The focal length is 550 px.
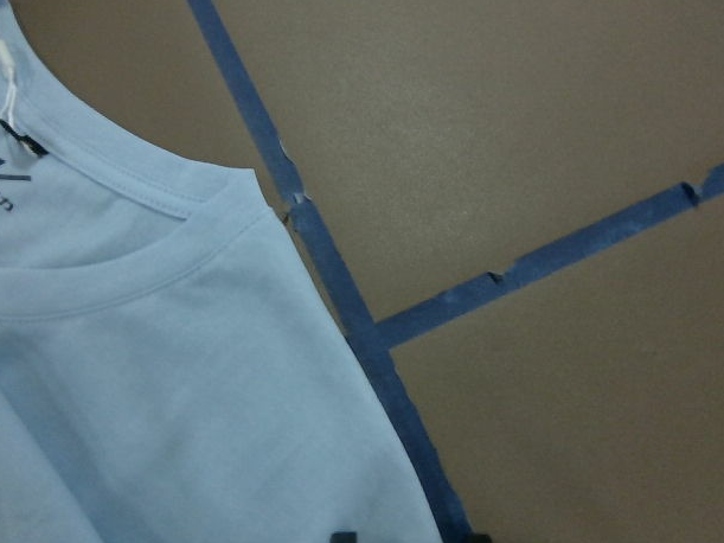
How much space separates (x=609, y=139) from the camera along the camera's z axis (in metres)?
0.20

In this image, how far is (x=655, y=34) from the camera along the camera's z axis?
224 millimetres

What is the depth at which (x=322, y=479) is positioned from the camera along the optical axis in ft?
0.54

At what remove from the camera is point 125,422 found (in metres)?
0.17

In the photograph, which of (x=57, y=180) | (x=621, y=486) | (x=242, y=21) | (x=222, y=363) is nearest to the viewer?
(x=621, y=486)

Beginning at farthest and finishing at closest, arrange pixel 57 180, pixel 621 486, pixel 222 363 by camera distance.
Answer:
pixel 57 180 → pixel 222 363 → pixel 621 486

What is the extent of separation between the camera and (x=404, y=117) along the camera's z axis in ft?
0.71

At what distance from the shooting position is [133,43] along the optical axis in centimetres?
24.1

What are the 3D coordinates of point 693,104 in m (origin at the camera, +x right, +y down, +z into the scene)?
(0.127, -0.064, 0.209)

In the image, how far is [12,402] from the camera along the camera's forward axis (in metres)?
0.18

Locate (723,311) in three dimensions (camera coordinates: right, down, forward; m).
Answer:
(0.117, 0.013, 0.177)

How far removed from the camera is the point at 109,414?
0.18 m

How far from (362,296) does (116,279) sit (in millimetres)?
88

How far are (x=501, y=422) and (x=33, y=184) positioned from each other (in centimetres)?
19.5

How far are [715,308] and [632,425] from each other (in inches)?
1.93

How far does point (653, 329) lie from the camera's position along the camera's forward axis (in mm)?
176

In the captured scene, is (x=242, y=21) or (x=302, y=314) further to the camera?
(x=242, y=21)

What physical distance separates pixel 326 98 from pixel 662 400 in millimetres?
162

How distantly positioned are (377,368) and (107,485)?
0.09m

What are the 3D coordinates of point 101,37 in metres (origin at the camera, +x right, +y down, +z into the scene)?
(-0.117, -0.105, 0.244)

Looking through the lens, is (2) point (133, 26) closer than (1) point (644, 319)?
No

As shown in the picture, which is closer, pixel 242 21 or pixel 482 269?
pixel 482 269

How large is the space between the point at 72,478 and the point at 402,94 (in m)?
0.18
